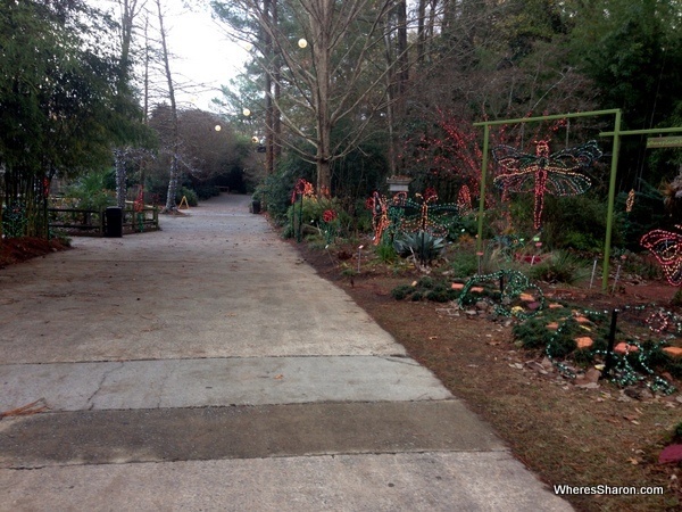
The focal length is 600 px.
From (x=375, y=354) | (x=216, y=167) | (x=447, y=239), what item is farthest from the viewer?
(x=216, y=167)

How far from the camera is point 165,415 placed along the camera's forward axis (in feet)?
14.7

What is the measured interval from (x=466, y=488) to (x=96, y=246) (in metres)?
15.4

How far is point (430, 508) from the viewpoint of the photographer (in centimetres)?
328

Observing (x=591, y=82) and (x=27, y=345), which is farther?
(x=591, y=82)

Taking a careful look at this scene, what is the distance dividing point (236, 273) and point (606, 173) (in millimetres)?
12640

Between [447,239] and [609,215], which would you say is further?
[447,239]

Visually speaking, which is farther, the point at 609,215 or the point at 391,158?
the point at 391,158

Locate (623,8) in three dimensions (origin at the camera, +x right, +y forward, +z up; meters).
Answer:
(8.84, 18.73, 7.74)

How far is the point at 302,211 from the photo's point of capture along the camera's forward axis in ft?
62.1

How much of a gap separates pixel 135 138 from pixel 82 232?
6.52 metres

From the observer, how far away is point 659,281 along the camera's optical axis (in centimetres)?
1238

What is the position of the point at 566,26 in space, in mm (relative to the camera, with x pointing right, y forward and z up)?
(8418, 22328, 8545)

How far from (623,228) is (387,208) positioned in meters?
6.26

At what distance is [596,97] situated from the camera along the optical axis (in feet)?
61.6

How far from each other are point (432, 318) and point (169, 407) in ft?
13.6

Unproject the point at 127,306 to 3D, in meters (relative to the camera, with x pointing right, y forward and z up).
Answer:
(-2.93, 8.23, -0.70)

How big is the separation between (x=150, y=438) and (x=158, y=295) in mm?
5296

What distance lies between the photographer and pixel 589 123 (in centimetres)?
1794

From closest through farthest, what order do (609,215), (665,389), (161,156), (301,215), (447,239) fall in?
(665,389) → (609,215) → (447,239) → (301,215) → (161,156)

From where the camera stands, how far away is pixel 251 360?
19.3ft

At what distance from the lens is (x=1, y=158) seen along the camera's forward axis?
39.7 feet

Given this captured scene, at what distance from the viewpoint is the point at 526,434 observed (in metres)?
4.27
